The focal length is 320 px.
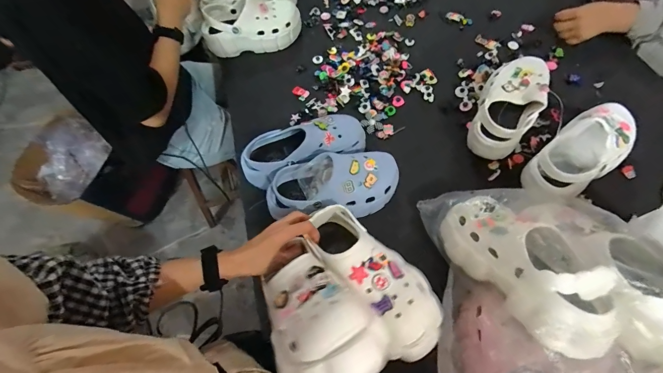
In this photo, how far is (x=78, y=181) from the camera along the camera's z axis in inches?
45.88

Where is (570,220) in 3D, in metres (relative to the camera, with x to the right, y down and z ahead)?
(0.370, 0.052, 0.497)

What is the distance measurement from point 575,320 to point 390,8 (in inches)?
32.74

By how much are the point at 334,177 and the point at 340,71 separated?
1.111 ft

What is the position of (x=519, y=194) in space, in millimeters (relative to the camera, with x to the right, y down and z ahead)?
(313, 13, 533)

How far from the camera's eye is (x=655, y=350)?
14.37 inches

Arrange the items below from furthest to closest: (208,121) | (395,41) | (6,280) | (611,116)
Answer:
(208,121)
(395,41)
(611,116)
(6,280)

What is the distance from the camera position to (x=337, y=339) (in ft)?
1.042

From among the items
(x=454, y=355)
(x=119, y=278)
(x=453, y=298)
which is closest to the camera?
(x=119, y=278)

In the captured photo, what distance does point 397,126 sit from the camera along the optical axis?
719mm

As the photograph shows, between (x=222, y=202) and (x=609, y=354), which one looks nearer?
(x=609, y=354)

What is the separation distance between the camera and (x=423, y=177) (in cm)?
66.7

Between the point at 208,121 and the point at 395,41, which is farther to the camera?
the point at 208,121

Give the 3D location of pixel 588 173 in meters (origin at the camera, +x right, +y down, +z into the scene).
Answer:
(0.435, -0.022, 0.544)

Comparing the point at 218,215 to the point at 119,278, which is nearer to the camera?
the point at 119,278

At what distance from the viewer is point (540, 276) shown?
397 millimetres

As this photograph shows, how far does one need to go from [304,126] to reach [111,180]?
2.999 ft

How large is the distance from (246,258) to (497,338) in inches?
14.20

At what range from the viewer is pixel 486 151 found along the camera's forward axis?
24.48 inches

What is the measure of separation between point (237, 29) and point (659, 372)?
0.930 m

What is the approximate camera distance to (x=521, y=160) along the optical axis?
0.656 m

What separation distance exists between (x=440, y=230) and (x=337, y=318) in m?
0.307

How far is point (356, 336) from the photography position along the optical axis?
1.042 ft
